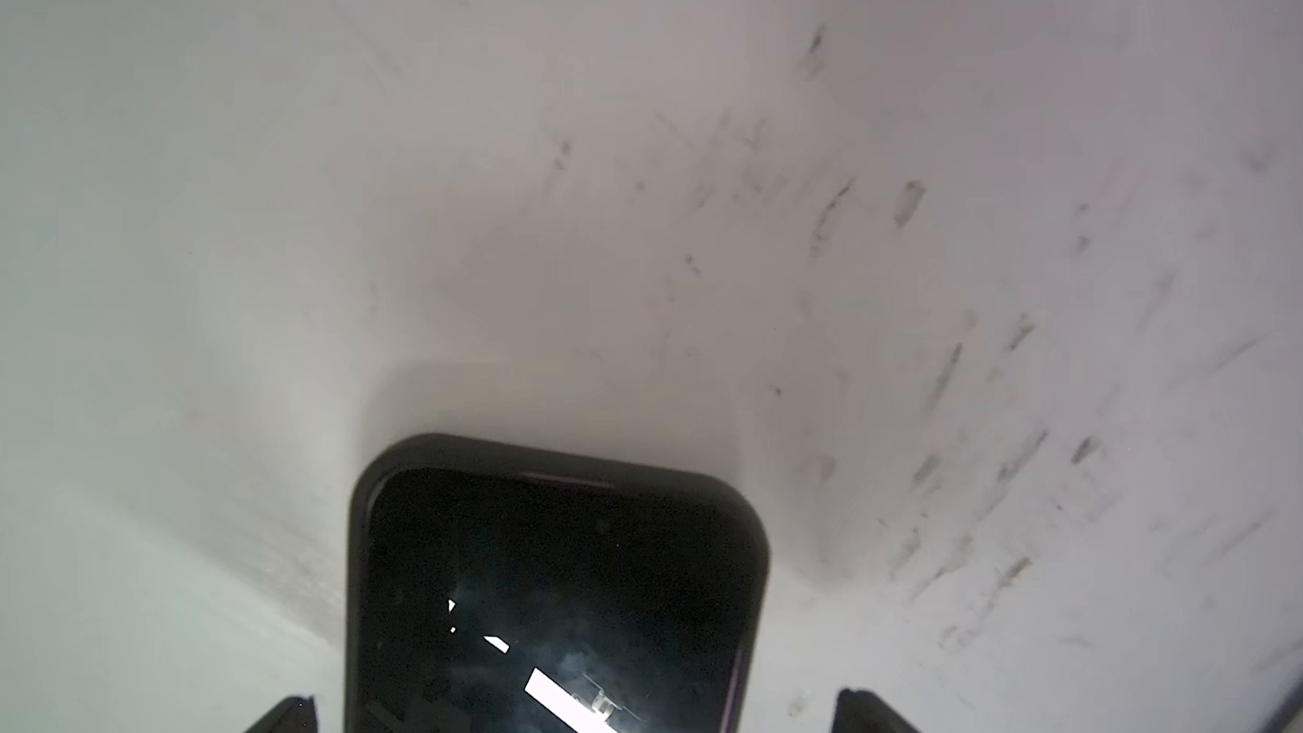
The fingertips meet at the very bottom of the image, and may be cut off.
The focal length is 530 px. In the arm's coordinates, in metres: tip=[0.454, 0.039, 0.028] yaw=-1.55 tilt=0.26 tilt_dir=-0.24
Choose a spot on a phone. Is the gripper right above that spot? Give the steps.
Phone: at (555, 584)
Where the gripper would land: (577, 684)
Error right in the picture ≈ -0.004 m
Error up in the picture ≈ 0.020 m
Picture right, in the arm's axes = (cos(yaw), sin(yaw)) = (cos(-1.55), sin(-1.55)) = (0.021, -1.000)
Picture up, in the arm's axes = (-sin(yaw), cos(yaw)) = (1.000, 0.021)
Move = error right × picture right + error up × picture up = -0.004 × (0.021, -1.000) + 0.020 × (1.000, 0.021) = (0.020, 0.004) m
Target = tip + move = (0.454, 0.039) + (0.020, 0.004) = (0.474, 0.043) m
Length of the move = √(0.020² + 0.004²) = 0.02040 m
Lined up (within 0.02 m)? 0.02040 ≥ 0.02, so no
